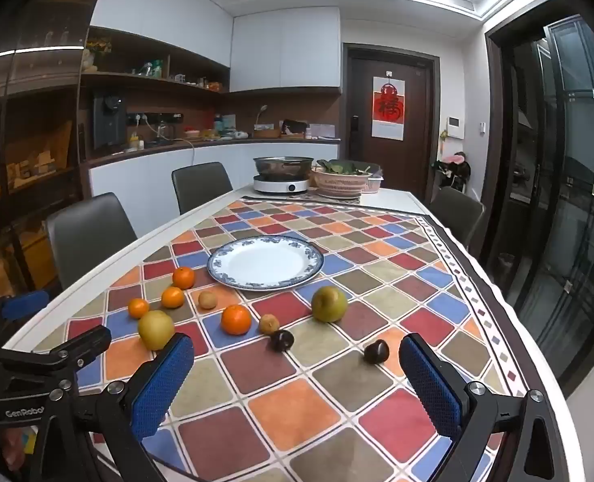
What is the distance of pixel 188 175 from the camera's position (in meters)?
1.044

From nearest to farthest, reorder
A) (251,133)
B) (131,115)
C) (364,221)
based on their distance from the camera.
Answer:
(364,221), (131,115), (251,133)

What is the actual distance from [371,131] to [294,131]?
78.8 cm

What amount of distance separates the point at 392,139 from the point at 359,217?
196.7 centimetres

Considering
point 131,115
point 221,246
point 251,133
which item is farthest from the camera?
point 251,133

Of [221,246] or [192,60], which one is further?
[192,60]

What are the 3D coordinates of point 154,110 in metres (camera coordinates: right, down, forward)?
(-1.072, -1.012, 1.481)

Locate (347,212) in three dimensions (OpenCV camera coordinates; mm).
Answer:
(166, -95, 814)

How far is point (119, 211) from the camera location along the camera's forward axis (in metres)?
0.837

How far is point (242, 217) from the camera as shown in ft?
2.436

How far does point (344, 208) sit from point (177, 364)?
0.821 m

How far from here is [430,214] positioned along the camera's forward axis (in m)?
0.869

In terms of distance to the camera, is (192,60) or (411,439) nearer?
(411,439)

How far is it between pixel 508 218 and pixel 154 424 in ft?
7.469

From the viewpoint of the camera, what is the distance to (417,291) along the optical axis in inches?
15.39

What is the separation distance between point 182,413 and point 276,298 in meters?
0.220

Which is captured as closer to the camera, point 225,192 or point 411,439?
point 411,439

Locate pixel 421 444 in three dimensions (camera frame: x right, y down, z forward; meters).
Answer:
(0.117, 0.185, 0.150)

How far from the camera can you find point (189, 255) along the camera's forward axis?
50.4cm

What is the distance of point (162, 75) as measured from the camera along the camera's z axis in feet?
4.183

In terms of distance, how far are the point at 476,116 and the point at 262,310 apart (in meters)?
2.382

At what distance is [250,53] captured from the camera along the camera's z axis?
1793mm

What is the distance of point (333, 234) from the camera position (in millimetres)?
629
